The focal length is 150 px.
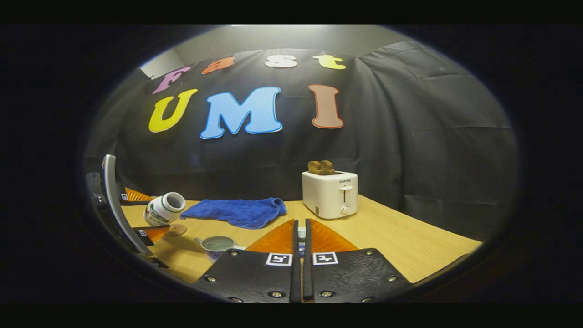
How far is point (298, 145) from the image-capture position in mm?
597

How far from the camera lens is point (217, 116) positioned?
55.3 cm

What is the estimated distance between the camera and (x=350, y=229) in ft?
1.066

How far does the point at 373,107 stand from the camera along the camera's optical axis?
0.526 metres

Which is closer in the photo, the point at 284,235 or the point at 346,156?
the point at 284,235

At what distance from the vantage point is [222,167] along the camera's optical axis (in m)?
0.604

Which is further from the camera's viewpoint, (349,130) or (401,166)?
(349,130)

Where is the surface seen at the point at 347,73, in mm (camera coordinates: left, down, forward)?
(-305, -621, 551)

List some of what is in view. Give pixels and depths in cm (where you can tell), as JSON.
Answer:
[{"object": "lid", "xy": [301, 234]}, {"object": "toaster", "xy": [331, 193], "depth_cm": 37.1}, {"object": "coaster", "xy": [176, 229], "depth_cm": 31.6}, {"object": "blue cloth", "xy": [236, 211], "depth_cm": 48.3}]

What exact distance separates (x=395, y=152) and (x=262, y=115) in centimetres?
57.4

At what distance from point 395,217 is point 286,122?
1.803ft

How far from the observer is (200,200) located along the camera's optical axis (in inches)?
25.41

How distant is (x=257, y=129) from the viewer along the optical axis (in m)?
0.569

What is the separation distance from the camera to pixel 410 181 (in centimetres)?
44.8

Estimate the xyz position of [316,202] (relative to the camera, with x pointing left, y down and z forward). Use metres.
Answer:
(-0.084, 0.079, 0.431)

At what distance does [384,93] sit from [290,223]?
722mm

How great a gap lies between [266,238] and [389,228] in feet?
1.095

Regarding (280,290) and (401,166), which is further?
(401,166)
